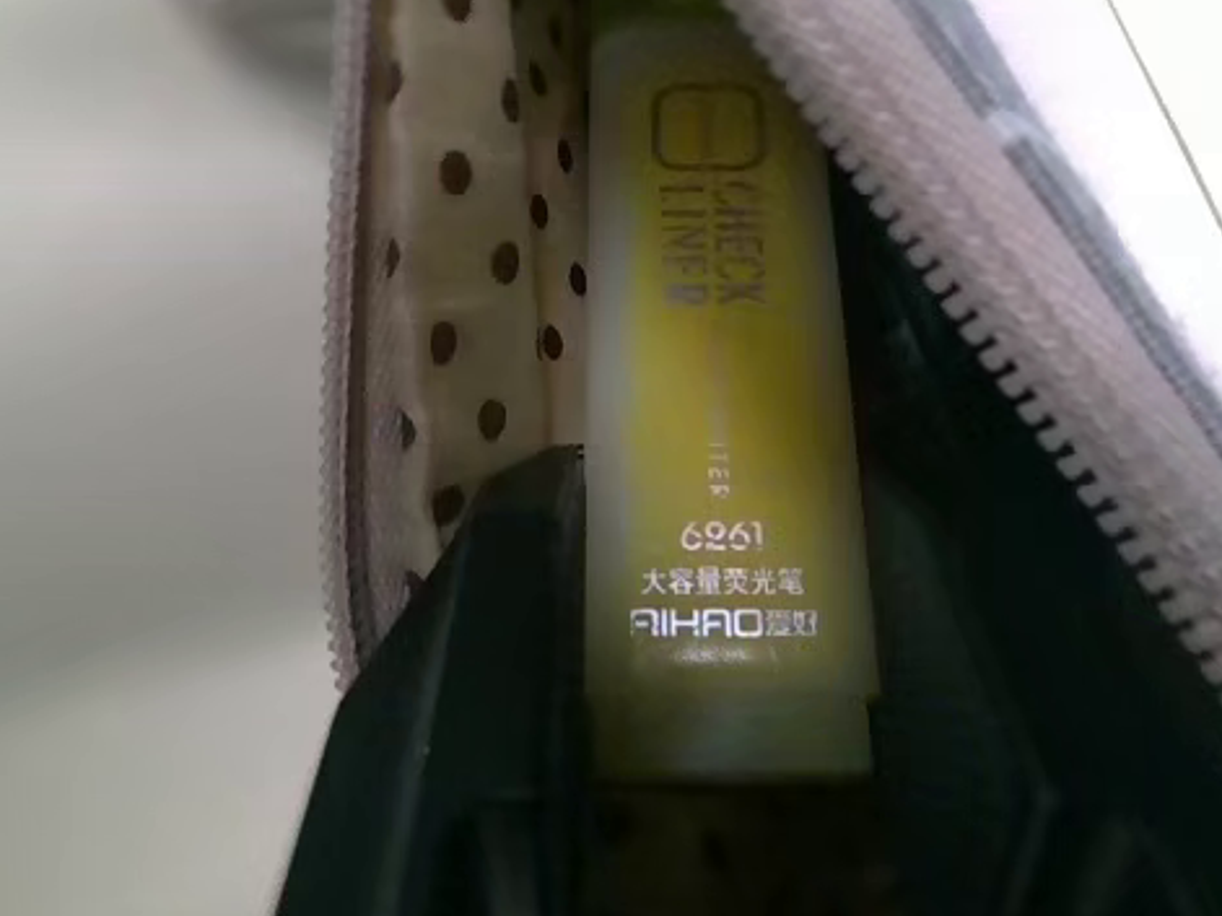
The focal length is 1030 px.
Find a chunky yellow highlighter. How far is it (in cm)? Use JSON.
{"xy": [732, 668], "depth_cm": 7.8}
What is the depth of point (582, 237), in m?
0.098
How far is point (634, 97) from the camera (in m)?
0.096
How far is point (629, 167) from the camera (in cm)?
9.4
